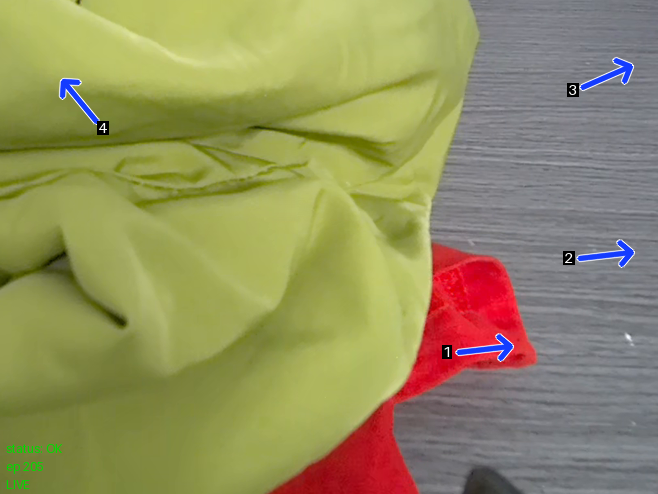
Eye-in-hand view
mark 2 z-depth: 250mm.
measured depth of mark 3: 330mm.
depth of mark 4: 96mm.
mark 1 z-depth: 188mm.
